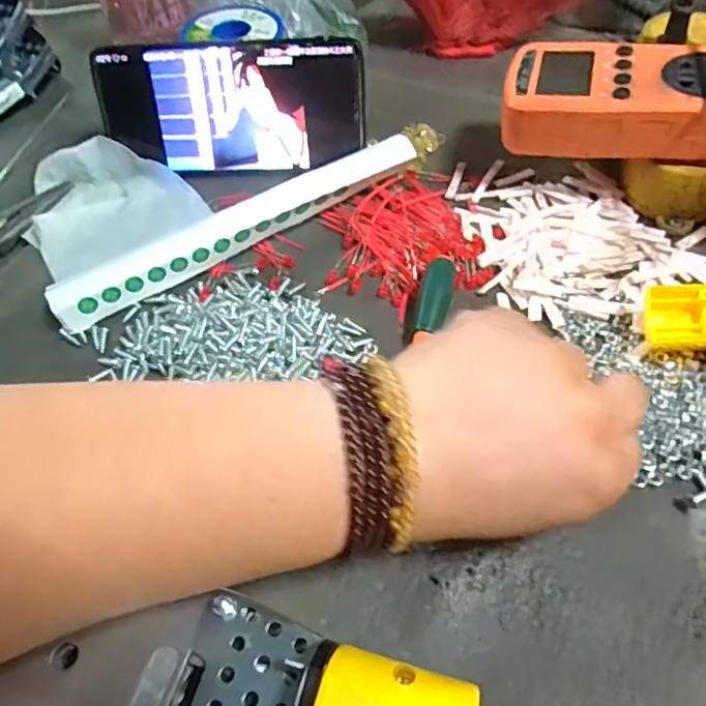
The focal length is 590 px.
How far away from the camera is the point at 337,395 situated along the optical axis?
0.187m

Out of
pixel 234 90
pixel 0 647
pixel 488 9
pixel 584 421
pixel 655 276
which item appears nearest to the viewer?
pixel 0 647

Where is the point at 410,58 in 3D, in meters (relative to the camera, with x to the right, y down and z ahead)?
(0.046, -0.234, 0.471)

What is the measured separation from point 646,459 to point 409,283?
0.147 m

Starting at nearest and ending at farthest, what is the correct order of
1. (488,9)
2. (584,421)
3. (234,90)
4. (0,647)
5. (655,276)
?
(0,647) < (584,421) < (655,276) < (234,90) < (488,9)

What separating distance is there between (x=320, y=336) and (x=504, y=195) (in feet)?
0.516

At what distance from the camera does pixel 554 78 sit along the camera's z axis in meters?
0.332

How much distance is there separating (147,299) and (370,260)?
127 mm

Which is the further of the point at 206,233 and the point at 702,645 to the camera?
the point at 206,233

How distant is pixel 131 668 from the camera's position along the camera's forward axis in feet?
0.661

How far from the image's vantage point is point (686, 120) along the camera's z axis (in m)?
0.304

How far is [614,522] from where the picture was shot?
0.249 meters

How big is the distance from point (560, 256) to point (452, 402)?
0.176 meters

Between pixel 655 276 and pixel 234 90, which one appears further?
pixel 234 90

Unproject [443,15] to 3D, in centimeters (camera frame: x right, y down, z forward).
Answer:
(7.0, -25.9, 45.6)

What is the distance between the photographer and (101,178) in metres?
0.388

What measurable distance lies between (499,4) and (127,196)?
0.314 metres

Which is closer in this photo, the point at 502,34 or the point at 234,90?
the point at 234,90

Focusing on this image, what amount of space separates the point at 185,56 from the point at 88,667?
12.94 inches

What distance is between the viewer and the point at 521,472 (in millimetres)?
191

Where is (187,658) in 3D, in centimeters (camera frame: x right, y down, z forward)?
(-5.7, 10.5, 20.3)

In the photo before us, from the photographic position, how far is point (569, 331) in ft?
1.013

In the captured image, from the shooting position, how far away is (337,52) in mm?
356
